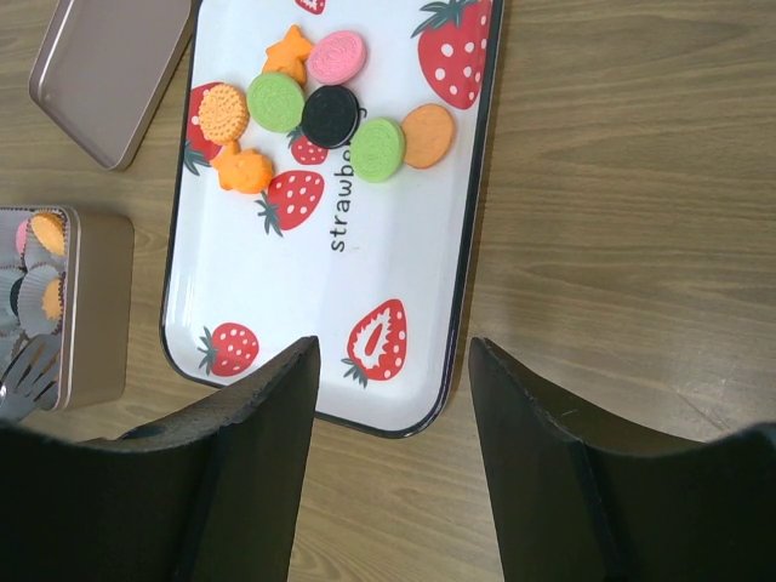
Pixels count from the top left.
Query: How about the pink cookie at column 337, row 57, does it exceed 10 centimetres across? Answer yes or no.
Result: No.
